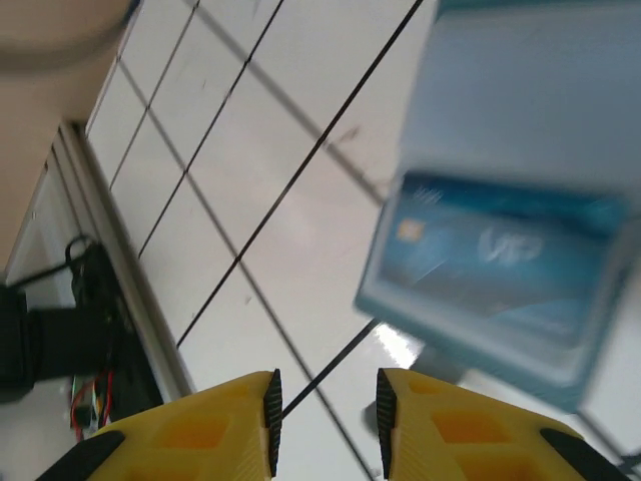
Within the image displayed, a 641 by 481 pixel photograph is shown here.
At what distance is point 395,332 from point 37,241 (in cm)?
54.5

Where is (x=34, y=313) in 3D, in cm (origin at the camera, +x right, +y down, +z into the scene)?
(-23.3, 5.6, 32.0)

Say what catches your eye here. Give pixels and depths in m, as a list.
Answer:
- rail (110, 251): 0.392 m
- blue credit card (501, 251): 0.154 m

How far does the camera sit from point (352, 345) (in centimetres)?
21.0

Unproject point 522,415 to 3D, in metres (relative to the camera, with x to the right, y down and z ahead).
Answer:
(0.034, 0.029, 0.066)

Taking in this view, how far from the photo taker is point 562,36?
15.8 centimetres

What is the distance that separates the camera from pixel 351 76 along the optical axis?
0.223 metres

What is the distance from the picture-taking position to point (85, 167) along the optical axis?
44.8cm

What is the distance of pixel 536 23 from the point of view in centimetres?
16.4

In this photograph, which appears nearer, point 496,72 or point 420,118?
point 496,72

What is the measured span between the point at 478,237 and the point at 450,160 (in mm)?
43

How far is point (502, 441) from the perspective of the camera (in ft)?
0.201

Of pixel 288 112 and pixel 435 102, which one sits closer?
pixel 435 102

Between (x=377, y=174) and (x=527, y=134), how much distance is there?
2.84 inches

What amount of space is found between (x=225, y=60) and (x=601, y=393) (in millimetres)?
303

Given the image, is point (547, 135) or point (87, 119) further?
point (87, 119)

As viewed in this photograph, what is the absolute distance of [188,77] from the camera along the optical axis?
329 millimetres

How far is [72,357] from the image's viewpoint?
32.5cm
